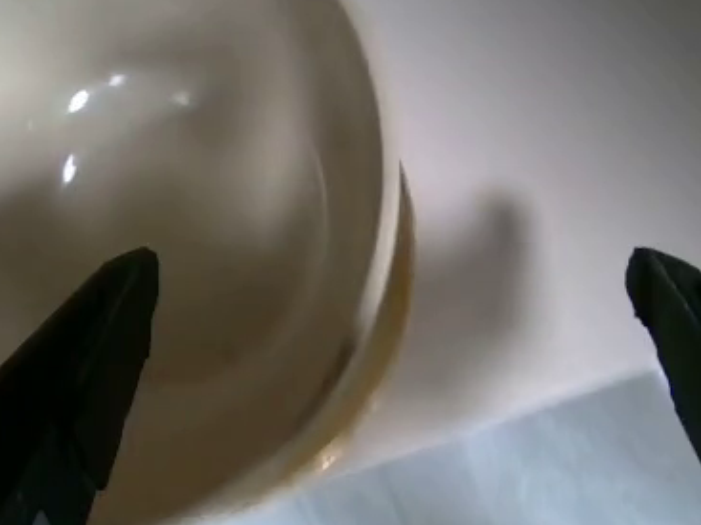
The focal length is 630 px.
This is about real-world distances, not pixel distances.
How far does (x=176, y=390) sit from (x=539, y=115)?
144 mm

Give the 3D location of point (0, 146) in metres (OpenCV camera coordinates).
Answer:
(-0.098, -0.033, 0.174)

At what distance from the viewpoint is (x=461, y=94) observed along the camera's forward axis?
0.700ft

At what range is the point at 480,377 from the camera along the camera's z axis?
19.5 cm

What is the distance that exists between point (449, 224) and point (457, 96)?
4.5 centimetres

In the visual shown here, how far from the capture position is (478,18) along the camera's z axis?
218 millimetres

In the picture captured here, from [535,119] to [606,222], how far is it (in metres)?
0.041

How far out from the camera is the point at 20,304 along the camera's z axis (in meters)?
0.182

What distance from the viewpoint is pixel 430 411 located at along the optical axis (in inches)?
7.72

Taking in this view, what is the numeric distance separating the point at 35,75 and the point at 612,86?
17.4 cm

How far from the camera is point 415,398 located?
19.8 cm

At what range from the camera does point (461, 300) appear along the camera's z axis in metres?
0.203

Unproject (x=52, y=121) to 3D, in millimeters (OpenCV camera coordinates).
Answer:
(-86, -41, 180)

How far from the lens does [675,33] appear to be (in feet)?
0.660

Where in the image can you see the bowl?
[86, 241]
